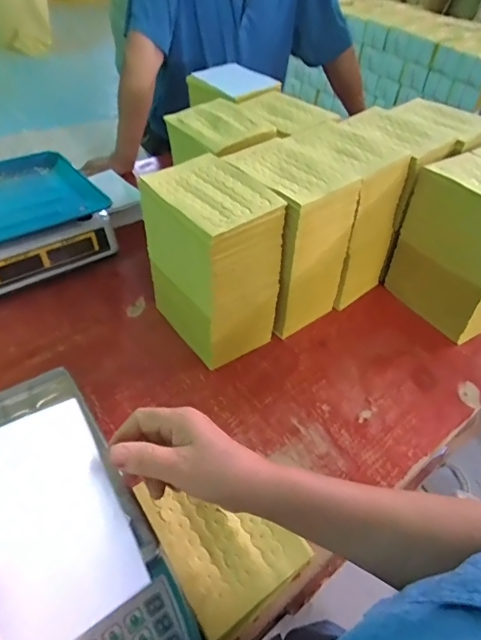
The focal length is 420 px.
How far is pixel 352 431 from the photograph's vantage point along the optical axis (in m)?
0.553

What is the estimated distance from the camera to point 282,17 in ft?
3.149

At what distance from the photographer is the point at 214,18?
912mm

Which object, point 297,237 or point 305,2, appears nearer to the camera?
point 297,237

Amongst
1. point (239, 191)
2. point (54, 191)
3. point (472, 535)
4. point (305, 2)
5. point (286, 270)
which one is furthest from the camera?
point (305, 2)

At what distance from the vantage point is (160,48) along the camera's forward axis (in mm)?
905

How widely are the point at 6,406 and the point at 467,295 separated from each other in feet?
2.049

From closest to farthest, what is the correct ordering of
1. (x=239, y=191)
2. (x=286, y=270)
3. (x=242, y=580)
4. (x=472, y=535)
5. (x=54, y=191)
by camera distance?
(x=472, y=535)
(x=242, y=580)
(x=239, y=191)
(x=286, y=270)
(x=54, y=191)

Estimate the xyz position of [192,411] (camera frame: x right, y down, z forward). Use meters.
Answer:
(-0.041, 0.079, 0.362)

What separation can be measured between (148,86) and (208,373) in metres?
0.657

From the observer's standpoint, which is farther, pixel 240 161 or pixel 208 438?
pixel 240 161

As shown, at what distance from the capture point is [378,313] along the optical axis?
71.6 centimetres

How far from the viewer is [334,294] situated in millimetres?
679

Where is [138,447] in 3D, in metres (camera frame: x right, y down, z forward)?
(-0.080, 0.100, 0.331)

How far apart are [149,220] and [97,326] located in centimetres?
19.2

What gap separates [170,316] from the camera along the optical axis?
647mm

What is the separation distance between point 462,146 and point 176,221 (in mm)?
493

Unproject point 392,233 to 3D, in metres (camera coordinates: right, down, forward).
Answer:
(0.251, -0.143, 0.696)

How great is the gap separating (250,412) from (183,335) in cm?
16.2

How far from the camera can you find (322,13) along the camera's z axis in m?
0.970

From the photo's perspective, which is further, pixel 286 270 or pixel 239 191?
pixel 286 270

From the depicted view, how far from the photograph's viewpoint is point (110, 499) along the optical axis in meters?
0.324

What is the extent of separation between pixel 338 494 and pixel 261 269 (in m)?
0.292
